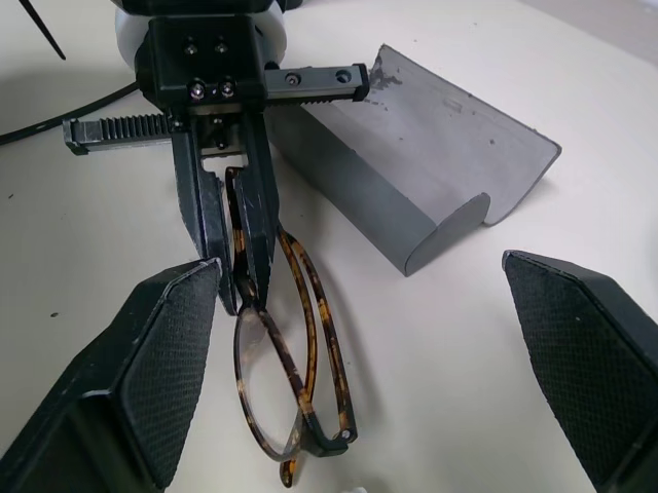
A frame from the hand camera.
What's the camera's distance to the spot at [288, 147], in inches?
9.4 inches

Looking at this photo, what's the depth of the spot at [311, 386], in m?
0.154 meters

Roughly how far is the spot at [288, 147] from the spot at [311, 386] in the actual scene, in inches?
5.5 inches

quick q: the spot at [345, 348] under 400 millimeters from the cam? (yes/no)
yes

